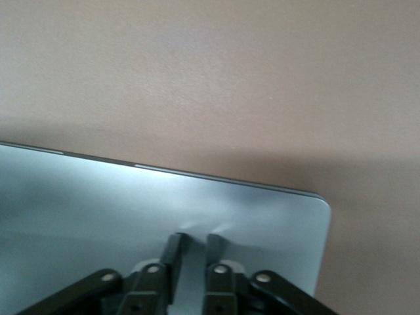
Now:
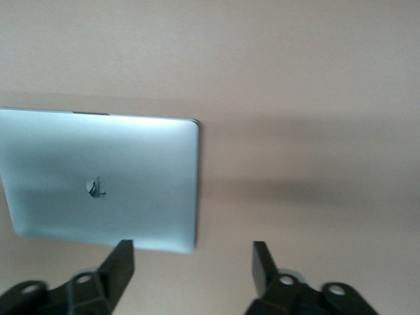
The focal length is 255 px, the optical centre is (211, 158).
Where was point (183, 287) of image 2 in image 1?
out of view
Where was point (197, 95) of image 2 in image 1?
[332, 146]
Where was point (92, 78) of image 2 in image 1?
[117, 92]
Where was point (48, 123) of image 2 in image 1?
[15, 171]
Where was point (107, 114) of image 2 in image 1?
[135, 166]
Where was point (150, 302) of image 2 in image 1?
out of view
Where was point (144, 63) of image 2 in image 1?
[228, 70]
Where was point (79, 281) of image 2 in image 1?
on the gripper
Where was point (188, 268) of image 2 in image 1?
out of view
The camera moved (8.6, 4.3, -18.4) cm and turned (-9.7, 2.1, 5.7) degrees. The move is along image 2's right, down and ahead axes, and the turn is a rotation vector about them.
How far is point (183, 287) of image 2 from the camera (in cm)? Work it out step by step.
In image 1: out of view, so can't triangulate
Depth by eye ≈ 43.3 cm
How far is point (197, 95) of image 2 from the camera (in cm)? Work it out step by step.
In image 1: (332, 146)
Lens distortion: small
Without the rotation = (332, 146) rotated by (9.7, -2.1, -5.7) degrees = (320, 91)
Parallax in x = 320 - 197 = 123 px
Pixels from centre = 320 - 211 = 109 px
Depth = (focal length * move right - pixels from centre * move ahead) / parallax = (255 * 8.6 - 109 * (-18.4)) / 123 = (2193 - (-2005.6)) / 123 = 4198.6 / 123 = 34.1 cm
